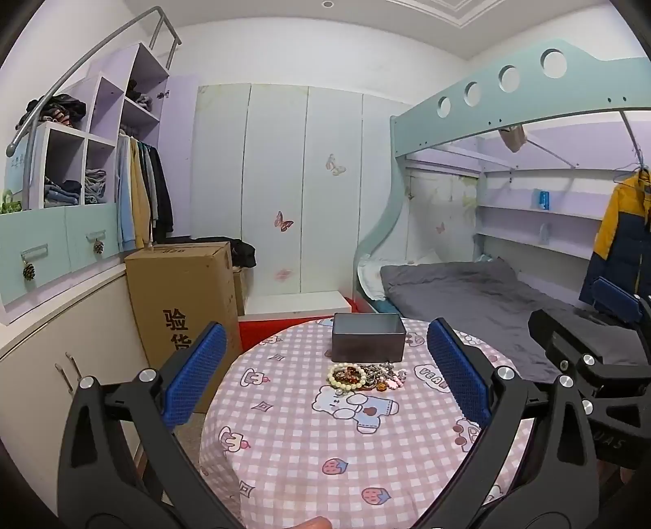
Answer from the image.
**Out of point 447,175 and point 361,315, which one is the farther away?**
Point 447,175 is deeper.

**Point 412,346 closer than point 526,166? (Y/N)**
Y

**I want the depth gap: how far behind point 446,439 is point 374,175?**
It's 1.441 m farther away.

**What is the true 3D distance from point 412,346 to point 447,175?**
Straight line: 1.719 m.

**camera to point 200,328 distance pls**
About 0.906 m.

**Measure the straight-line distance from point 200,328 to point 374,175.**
roughly 1.429 m

